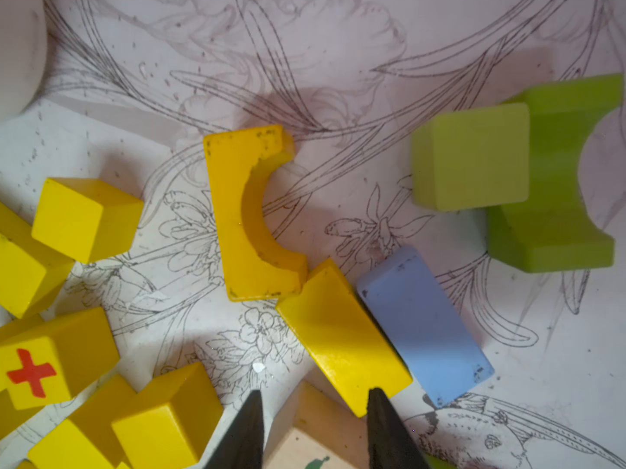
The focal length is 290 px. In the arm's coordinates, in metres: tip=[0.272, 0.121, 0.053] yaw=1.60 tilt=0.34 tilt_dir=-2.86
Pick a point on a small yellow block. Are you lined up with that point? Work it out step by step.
Small yellow block: pixel (326, 317)
Spot straight below the gripper: (322, 357)
Gap right in the picture ~ 0.001 m
Gap up in the picture ~ 0.016 m
Picture right, in the arm's axes = (cos(yaw), sin(yaw)) = (cos(1.60), sin(1.60)) = (-0.029, 1.000)
Picture up, in the arm's axes = (-sin(yaw), cos(yaw)) = (-1.000, -0.029)
Move = gap right * picture right + gap up * picture up = 0.001 * (-0.029, 1.000) + 0.016 * (-1.000, -0.029) = (-0.016, 0.001) m
Goal = tip + move = (0.272, 0.121) + (-0.016, 0.001) = (0.256, 0.122) m
Distance to move = sqrt((-0.016)**2 + 0.001**2) = 0.016 m
Lined up (within 0.02 m)? 0.016 < 0.02, so yes
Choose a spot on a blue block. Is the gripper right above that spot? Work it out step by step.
Blue block: pixel (407, 301)
Spot straight below the gripper: (322, 357)
Gap right in the picture ~ 0.035 m
Gap up in the picture ~ 0.024 m
Picture right, in the arm's axes = (cos(yaw), sin(yaw)) = (cos(1.60), sin(1.60)) = (-0.029, 1.000)
Picture up, in the arm's axes = (-sin(yaw), cos(yaw)) = (-1.000, -0.029)
Move = gap right * picture right + gap up * picture up = 0.035 * (-0.029, 1.000) + 0.024 * (-1.000, -0.029) = (-0.025, 0.034) m
Goal = tip + move = (0.272, 0.121) + (-0.025, 0.034) = (0.247, 0.155) m
Distance to move = sqrt((-0.025)**2 + 0.034**2) = 0.042 m
Lined up (within 0.02 m)? 0.042 >= 0.02, so no
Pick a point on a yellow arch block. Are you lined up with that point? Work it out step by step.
Yellow arch block: pixel (266, 272)
Spot straight below the gripper: (322, 357)
Gap right in the picture ~ -0.020 m
Gap up in the picture ~ 0.038 m
Picture right, in the arm's axes = (cos(yaw), sin(yaw)) = (cos(1.60), sin(1.60)) = (-0.029, 1.000)
Picture up, in the arm's axes = (-sin(yaw), cos(yaw)) = (-1.000, -0.029)
Move = gap right * picture right + gap up * picture up = -0.020 * (-0.029, 1.000) + 0.038 * (-1.000, -0.029) = (-0.037, -0.021) m
Goal = tip + move = (0.272, 0.121) + (-0.037, -0.021) = (0.235, 0.100) m
Distance to move = sqrt((-0.037)**2 + (-0.021)**2) = 0.043 m
Lined up (within 0.02 m)? 0.043 >= 0.02, so no
